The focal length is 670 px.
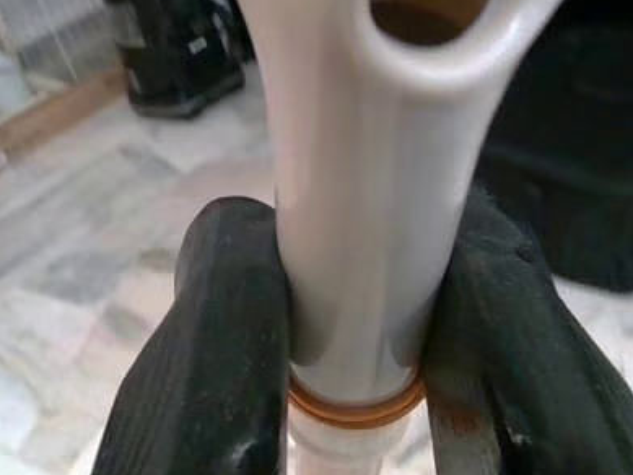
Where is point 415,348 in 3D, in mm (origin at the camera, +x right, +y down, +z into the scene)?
(13, 15, 91)

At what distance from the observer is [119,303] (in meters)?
1.287

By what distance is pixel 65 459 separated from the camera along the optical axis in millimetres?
1051

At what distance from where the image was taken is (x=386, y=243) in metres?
0.070

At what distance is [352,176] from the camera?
0.065 meters

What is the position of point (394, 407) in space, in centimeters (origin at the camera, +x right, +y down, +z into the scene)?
(1.2, 2.6, 10.3)

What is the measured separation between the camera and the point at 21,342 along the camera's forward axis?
4.143ft

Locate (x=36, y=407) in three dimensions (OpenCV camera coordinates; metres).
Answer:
(-0.474, 0.287, 1.139)

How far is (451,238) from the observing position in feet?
0.259

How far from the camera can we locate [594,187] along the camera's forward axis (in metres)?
0.911

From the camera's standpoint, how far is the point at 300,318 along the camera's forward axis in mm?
82

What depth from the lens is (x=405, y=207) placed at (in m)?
0.067
